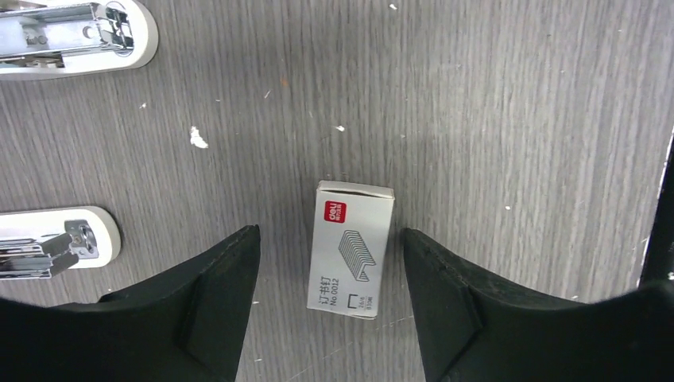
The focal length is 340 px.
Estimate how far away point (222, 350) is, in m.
0.100
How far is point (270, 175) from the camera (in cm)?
15.1
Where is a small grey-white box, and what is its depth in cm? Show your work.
Pixel: (351, 248)
Edge pixels: (338, 313), (357, 184)
Size in the image = sqrt((357 - 338)^2 + (313 - 184)^2) = 130 px
Physical size ≈ 5.6 cm
Depth = focal length * physical size / size in the image = 340 * 5.6 / 130 = 14.6 cm
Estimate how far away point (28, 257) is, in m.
0.145
